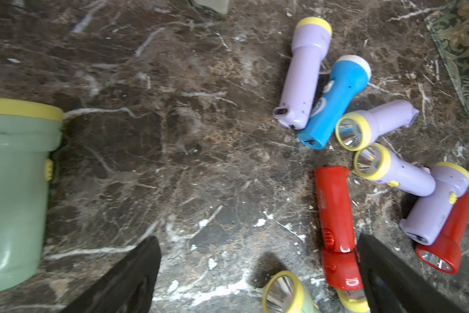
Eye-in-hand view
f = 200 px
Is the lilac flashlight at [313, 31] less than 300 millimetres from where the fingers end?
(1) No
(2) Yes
(2)
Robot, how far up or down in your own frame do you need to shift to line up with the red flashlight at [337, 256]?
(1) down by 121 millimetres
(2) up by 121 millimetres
(1)
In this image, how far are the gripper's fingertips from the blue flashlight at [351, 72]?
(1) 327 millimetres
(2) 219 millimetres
(2)
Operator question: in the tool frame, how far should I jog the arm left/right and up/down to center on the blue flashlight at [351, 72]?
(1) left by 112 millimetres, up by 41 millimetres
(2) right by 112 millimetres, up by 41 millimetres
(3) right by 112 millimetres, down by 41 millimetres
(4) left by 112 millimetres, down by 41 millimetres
(2)
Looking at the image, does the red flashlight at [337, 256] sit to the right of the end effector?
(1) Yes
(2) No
(1)
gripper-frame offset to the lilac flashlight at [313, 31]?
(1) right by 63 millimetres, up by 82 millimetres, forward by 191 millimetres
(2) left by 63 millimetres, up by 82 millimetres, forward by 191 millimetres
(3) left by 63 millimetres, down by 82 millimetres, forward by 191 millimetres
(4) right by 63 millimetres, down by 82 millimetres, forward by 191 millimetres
(1)
